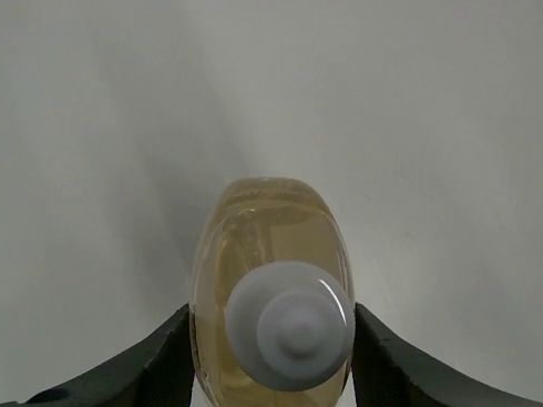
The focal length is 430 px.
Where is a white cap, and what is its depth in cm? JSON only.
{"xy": [289, 316], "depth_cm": 11.0}
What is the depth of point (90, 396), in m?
0.07
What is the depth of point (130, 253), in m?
0.28
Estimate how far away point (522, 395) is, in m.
0.30
